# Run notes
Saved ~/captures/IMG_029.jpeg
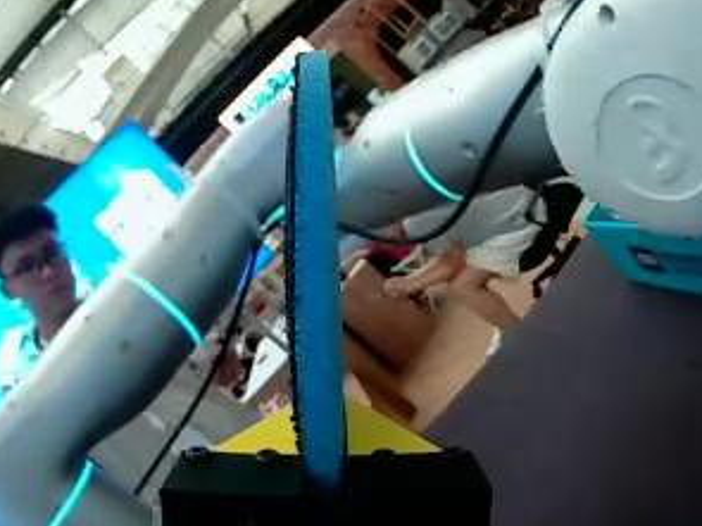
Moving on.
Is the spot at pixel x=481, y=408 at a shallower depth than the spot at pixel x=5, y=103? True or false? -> true
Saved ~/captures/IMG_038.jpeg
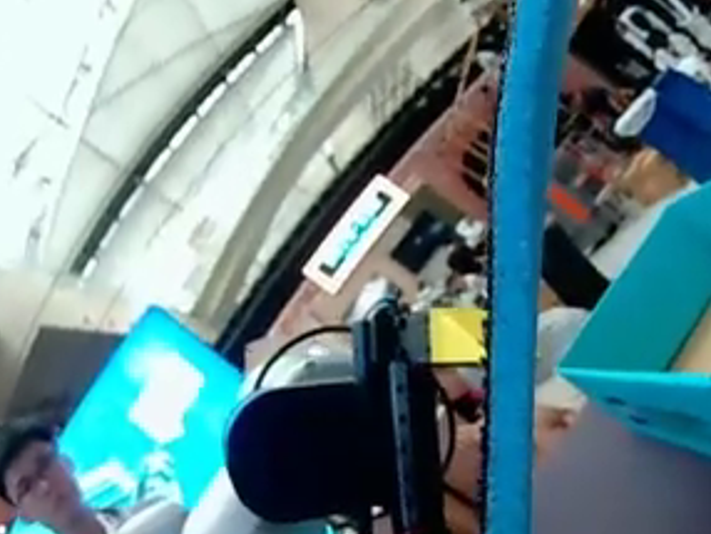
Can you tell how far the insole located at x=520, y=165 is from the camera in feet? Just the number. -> 0.2
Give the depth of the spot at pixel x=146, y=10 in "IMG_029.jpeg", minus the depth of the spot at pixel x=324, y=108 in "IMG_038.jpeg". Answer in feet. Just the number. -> -4.0
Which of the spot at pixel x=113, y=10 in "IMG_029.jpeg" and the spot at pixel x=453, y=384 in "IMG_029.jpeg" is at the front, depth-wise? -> spot at pixel x=453, y=384 in "IMG_029.jpeg"
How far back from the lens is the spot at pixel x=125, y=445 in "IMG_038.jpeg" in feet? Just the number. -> 4.7
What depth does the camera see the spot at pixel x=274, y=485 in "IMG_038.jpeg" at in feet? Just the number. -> 0.8
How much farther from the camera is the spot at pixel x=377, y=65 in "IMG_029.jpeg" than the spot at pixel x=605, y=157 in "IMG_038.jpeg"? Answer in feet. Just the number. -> 3.9
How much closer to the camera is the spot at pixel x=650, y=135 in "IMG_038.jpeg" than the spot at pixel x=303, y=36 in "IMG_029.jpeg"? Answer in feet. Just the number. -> 12.2
